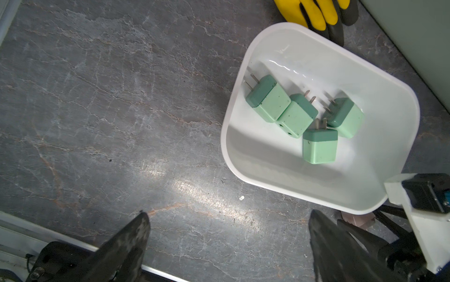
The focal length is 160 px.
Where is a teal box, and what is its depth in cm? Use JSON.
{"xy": [268, 98], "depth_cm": 20.2}
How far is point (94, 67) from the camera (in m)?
0.19
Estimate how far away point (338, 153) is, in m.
0.26
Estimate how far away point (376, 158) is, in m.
0.23
